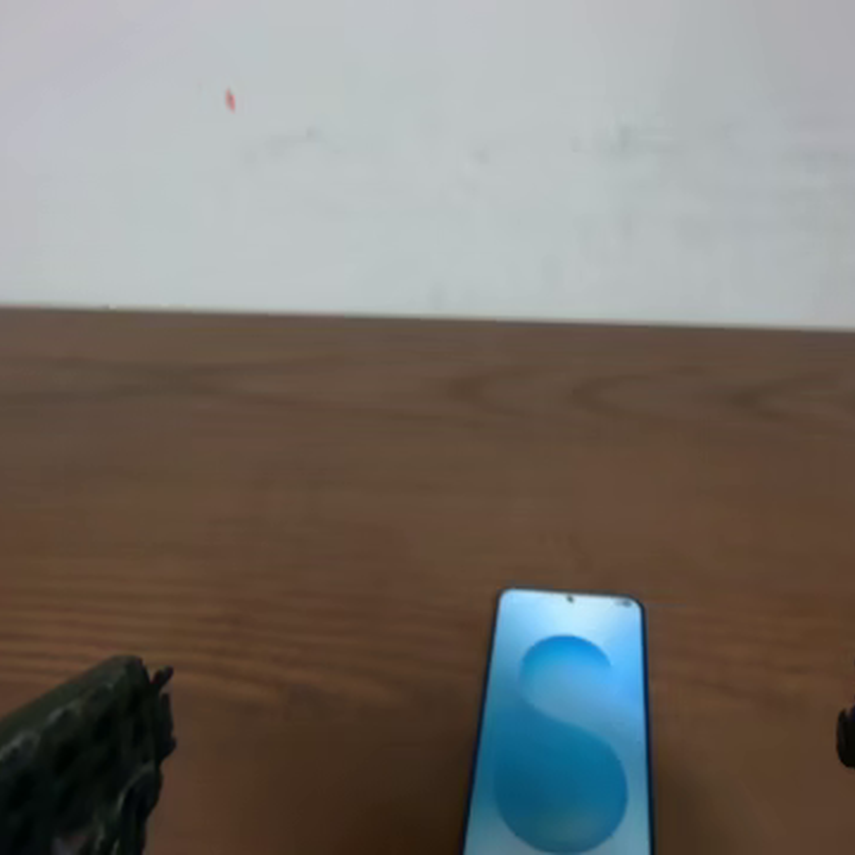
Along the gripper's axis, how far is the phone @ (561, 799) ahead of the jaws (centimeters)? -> 14 cm
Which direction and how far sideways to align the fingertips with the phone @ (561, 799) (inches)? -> right: 1 in
